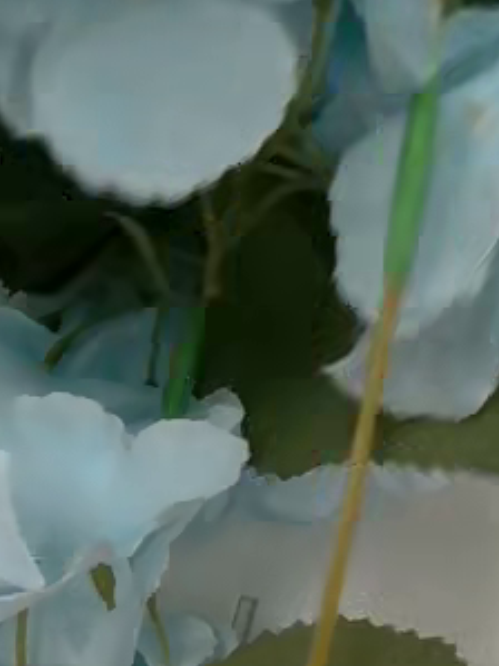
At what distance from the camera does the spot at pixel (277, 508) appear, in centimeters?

25.2 cm

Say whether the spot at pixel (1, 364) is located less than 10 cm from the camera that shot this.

No

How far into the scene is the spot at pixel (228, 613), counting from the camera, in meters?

0.248 m

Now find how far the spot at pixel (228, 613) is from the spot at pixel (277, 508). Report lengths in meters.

0.033 m

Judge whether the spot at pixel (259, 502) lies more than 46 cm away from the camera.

No

